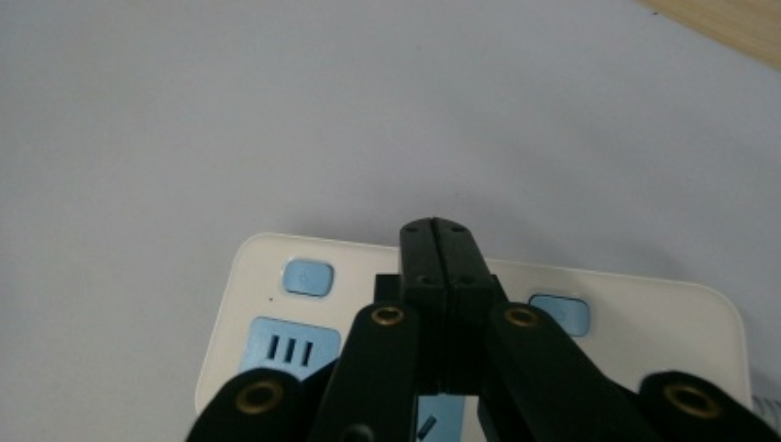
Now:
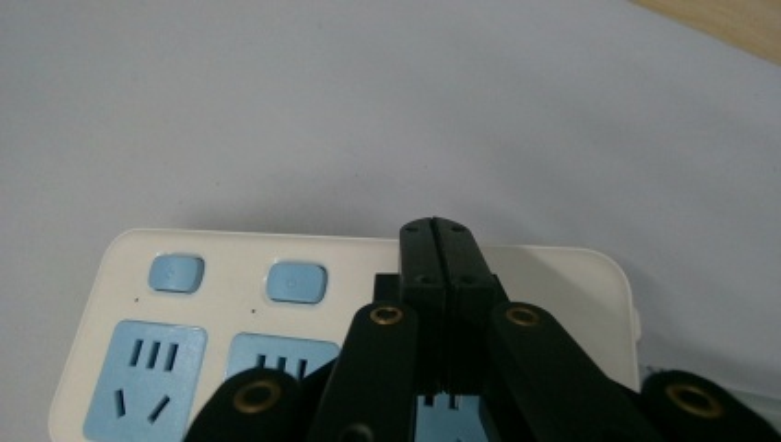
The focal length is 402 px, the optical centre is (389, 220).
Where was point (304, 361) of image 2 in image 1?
hidden
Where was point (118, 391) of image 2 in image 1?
hidden
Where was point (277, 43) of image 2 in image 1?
[377, 62]
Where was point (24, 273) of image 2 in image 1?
[139, 262]
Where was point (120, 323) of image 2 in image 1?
[256, 319]
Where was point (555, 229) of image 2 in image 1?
[650, 258]
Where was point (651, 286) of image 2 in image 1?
[744, 319]
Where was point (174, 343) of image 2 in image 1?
[308, 341]
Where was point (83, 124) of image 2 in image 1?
[189, 126]
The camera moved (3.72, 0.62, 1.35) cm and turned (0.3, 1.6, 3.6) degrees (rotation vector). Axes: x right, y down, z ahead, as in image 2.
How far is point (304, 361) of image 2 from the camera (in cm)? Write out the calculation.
Same point in image 1: hidden, so can't triangulate
Depth ≈ 11.4 cm
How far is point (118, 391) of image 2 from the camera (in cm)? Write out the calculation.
Same point in image 1: hidden, so can't triangulate
Depth ≈ 12.0 cm
